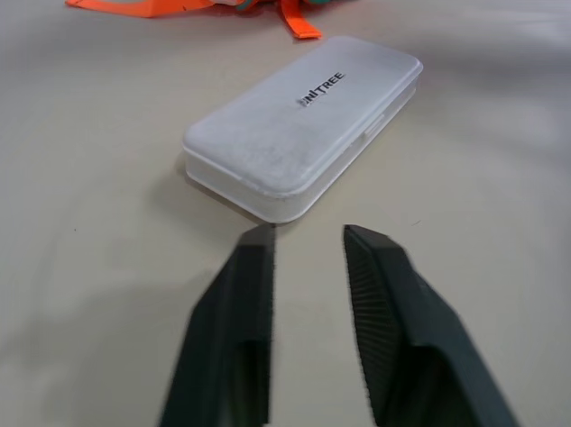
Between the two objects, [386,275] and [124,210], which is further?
[124,210]

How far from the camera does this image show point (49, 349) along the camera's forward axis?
0.453 ft

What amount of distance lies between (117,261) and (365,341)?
130mm

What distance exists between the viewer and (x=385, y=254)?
0.250ft

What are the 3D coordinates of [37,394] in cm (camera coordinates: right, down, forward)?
(-9.1, 6.6, 12.8)

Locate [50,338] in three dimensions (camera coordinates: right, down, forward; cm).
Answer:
(-9.4, 5.0, 14.1)

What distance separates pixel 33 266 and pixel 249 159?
0.11 metres

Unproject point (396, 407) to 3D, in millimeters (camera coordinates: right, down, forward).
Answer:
(21, 37, 68)

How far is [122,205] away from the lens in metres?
0.19

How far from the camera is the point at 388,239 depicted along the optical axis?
0.08 m

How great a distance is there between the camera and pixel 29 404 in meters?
0.13

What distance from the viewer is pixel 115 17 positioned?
0.34 meters

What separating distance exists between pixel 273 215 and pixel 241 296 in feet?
0.35

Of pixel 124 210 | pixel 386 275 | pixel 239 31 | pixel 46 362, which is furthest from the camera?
pixel 239 31

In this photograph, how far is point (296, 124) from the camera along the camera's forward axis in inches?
7.57

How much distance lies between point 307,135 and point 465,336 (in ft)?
0.46

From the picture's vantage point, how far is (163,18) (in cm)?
33.7

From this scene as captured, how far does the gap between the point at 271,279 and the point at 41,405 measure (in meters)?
0.12

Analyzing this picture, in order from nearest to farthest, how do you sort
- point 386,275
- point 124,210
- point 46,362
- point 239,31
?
point 386,275, point 46,362, point 124,210, point 239,31

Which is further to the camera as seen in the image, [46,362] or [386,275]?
[46,362]

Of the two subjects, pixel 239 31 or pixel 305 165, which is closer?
pixel 305 165

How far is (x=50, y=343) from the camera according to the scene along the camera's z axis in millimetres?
140

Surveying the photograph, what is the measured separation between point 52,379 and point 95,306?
0.03 m
